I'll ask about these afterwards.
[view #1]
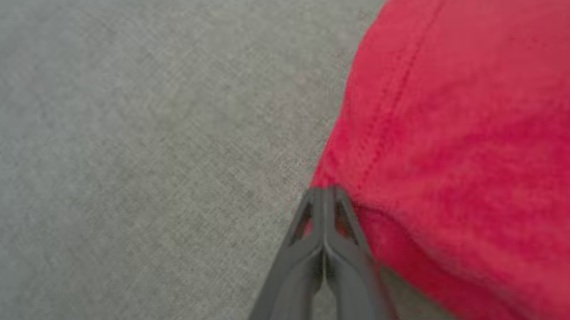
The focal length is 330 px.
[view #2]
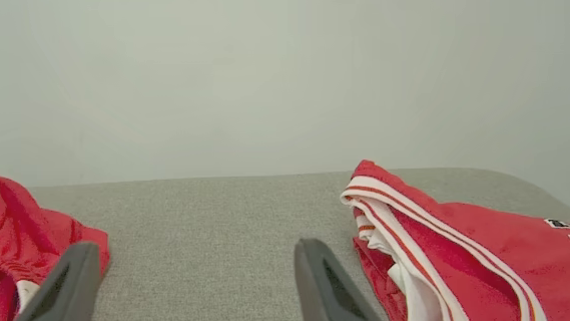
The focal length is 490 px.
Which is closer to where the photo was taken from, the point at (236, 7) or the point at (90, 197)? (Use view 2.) point at (90, 197)
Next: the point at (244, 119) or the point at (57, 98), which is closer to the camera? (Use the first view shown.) point at (244, 119)
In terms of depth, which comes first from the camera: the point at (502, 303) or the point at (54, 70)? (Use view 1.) point at (502, 303)
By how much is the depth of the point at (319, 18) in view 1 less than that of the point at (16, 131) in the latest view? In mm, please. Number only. 494
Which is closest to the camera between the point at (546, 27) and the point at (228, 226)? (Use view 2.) point at (228, 226)
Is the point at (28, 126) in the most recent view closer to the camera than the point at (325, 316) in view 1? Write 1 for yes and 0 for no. 0
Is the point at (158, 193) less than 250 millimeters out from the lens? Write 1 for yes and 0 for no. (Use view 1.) 1
